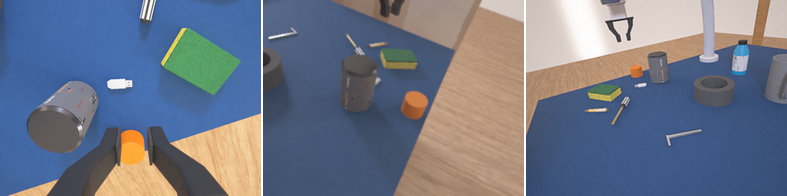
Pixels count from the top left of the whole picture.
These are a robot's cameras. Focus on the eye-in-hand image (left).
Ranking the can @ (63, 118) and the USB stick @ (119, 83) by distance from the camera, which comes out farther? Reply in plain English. My answer is the USB stick.
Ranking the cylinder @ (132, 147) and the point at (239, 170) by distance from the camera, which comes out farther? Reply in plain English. My answer is the point at (239, 170).
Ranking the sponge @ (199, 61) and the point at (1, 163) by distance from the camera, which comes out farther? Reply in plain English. My answer is the point at (1, 163).
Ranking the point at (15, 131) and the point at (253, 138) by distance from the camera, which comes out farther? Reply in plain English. My answer is the point at (253, 138).
